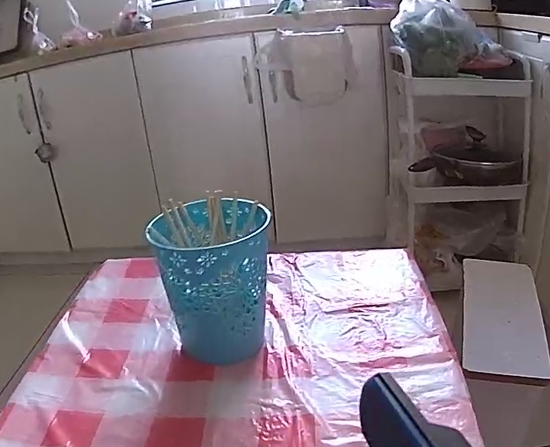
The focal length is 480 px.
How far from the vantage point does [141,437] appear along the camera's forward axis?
424mm

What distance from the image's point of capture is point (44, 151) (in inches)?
56.53

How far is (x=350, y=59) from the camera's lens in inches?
47.79

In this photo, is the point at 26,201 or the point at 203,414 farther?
the point at 26,201

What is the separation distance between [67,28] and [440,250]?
4.916 ft

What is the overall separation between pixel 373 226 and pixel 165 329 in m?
1.056

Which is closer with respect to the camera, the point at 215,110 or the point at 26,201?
the point at 215,110

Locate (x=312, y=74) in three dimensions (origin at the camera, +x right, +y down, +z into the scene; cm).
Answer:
(10.9, -39.1, 122.0)

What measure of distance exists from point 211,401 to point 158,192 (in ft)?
3.730

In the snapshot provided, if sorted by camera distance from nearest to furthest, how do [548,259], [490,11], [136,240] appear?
[548,259], [490,11], [136,240]

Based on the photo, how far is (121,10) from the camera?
5.698ft

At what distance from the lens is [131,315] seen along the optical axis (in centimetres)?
62.5

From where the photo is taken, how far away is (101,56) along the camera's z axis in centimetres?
133.3

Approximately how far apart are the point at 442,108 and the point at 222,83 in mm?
660

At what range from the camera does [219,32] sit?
1.302 meters

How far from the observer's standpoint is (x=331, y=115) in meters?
1.389

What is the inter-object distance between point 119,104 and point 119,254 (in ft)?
1.794

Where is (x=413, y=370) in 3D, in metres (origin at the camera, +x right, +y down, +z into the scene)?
(0.159, 0.158, 0.496)

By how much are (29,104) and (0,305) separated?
0.713 meters

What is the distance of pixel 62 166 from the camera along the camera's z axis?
58.58 inches

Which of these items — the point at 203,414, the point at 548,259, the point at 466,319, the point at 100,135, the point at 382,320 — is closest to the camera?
the point at 203,414

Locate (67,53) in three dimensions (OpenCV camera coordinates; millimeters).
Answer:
(-627, -548, 1327)

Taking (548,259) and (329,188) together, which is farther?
(329,188)
